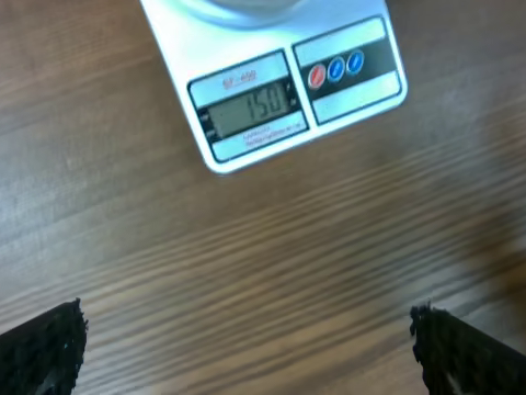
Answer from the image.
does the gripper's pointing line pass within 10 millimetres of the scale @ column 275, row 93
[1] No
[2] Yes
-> [1]
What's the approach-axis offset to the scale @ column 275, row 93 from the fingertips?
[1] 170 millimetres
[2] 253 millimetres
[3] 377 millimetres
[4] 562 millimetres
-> [1]
